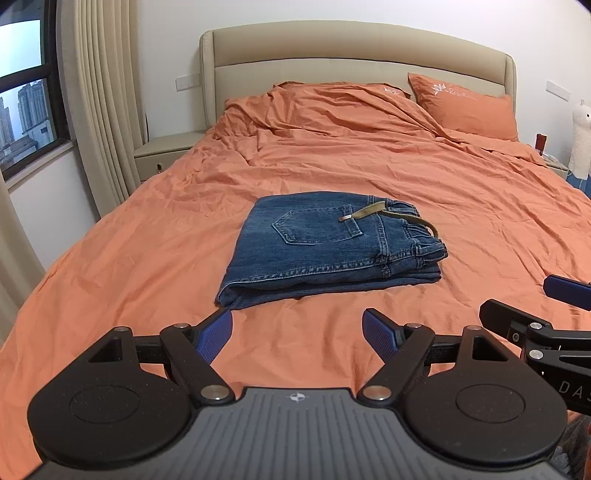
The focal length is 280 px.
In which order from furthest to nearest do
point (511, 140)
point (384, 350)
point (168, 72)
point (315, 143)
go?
1. point (168, 72)
2. point (511, 140)
3. point (315, 143)
4. point (384, 350)

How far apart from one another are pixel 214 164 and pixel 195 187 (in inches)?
6.31

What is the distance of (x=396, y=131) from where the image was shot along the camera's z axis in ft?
3.28

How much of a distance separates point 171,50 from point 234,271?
66.02 inches

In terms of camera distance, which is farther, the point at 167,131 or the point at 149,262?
the point at 167,131

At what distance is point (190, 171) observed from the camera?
0.75 meters

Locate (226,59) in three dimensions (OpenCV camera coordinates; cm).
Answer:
(-38.8, -103.8, 122.9)

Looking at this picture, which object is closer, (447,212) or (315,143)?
(447,212)

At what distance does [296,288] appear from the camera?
35.6 cm

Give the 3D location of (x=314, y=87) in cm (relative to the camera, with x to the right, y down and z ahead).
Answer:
(8.3, -72.9, 110.7)

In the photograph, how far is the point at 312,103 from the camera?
1.04 metres

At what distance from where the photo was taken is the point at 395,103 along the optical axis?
1027 millimetres

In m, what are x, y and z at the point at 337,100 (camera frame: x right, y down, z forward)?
(0.177, -0.629, 1.055)

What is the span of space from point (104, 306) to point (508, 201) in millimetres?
911

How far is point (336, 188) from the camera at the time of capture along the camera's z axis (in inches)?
23.92

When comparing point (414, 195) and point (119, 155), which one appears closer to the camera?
point (414, 195)

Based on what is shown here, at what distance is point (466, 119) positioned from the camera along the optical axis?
1.06m

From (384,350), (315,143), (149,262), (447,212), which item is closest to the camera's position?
(384,350)

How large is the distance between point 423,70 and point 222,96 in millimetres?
1138

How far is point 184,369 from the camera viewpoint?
68 millimetres

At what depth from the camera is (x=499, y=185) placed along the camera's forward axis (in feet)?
2.15

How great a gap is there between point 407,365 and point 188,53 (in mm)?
1835

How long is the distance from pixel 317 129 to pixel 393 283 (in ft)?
2.66
